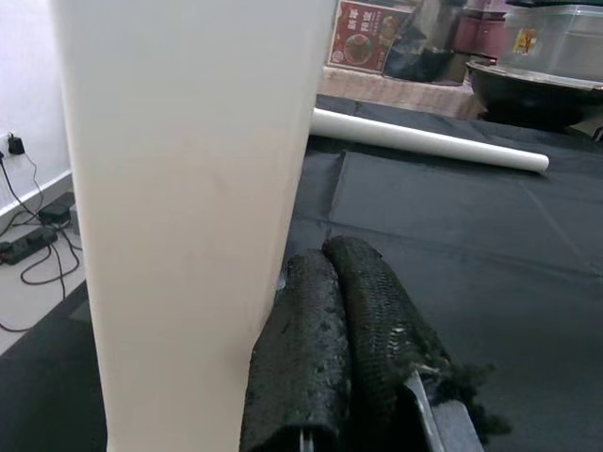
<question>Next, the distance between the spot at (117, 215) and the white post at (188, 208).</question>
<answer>16 millimetres.</answer>
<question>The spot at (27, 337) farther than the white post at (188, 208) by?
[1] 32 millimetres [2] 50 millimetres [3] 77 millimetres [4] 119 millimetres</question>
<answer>4</answer>
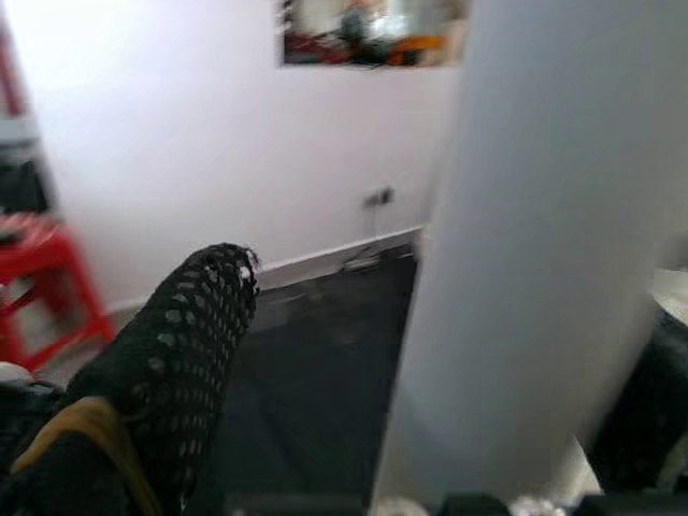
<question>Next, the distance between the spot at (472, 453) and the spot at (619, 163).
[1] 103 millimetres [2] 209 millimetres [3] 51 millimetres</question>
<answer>3</answer>
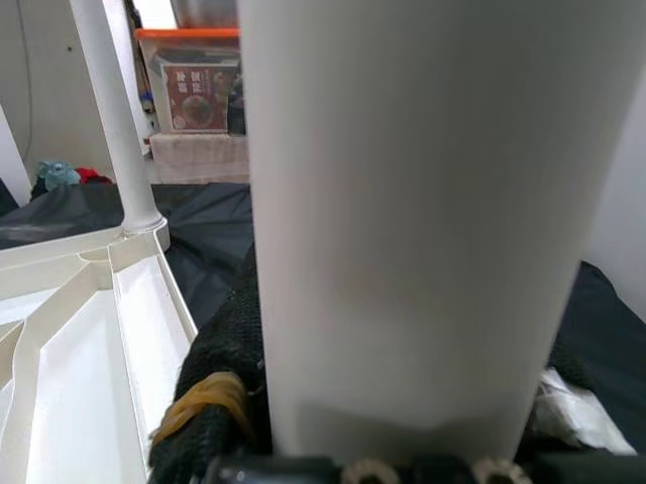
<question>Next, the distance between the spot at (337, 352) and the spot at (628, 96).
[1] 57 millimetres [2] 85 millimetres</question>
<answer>1</answer>
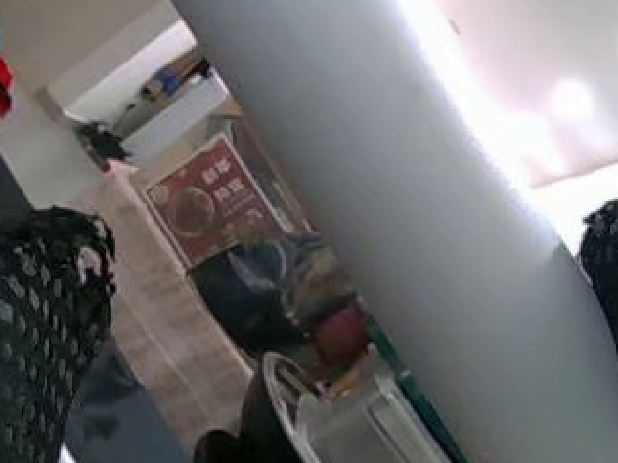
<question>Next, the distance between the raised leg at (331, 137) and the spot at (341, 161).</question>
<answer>3 millimetres.</answer>
